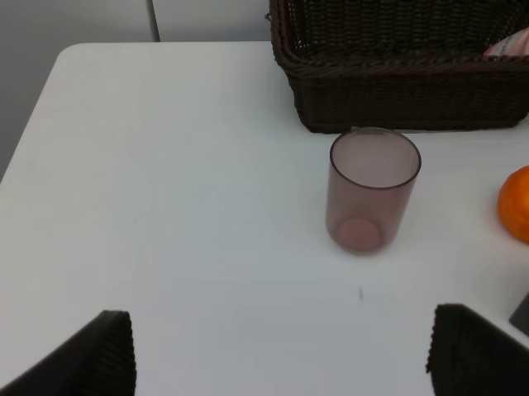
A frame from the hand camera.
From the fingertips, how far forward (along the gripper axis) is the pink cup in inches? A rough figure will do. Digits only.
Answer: 9
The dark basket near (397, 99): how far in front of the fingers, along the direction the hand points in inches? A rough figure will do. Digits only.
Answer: 15
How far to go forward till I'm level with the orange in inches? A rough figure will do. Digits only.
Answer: 11
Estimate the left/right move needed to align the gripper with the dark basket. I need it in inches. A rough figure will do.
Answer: right: 5
